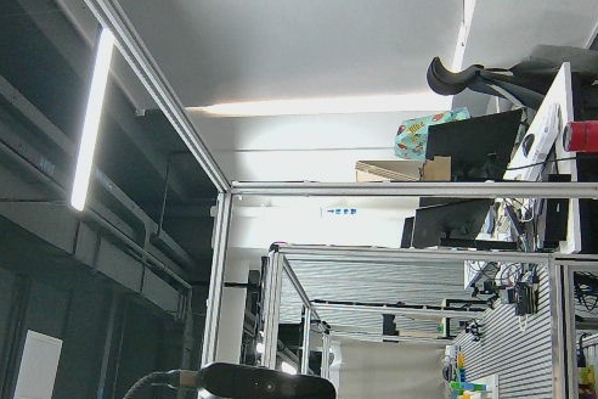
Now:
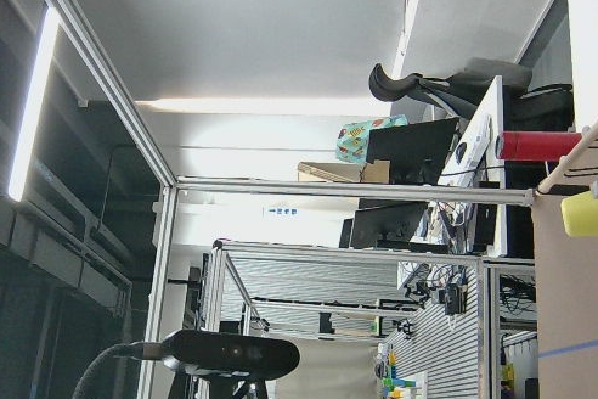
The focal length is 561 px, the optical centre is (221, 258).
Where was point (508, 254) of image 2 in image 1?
[582, 250]
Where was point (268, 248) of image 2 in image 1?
[326, 250]
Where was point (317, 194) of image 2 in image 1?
[375, 194]
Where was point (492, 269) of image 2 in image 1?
[566, 266]
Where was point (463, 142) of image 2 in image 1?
[530, 134]
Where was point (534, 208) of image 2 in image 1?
out of view
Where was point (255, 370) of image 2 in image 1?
moved
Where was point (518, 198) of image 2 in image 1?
[590, 192]
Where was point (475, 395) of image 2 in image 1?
out of view
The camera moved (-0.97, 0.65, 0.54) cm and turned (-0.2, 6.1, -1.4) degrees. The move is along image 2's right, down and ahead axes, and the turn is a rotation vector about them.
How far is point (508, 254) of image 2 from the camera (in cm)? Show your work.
Match in image 1: (582, 250)
Lens distortion: small
With the camera's turn undone = (582, 250) rotated by (0.2, -6.1, 1.4) degrees = (503, 256)
Shift in x = 503 - 508 = -5 px, too small to triangulate
Depth by eye ≈ 189.3 cm
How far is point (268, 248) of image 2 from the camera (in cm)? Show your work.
Match in image 1: (326, 250)
Lens distortion: small
With the camera's turn undone = (326, 250) rotated by (0.2, -6.1, 1.4) degrees = (265, 250)
Shift in x = 265 - 268 = -3 px, too small to triangulate
Depth by eye ≈ 224.4 cm
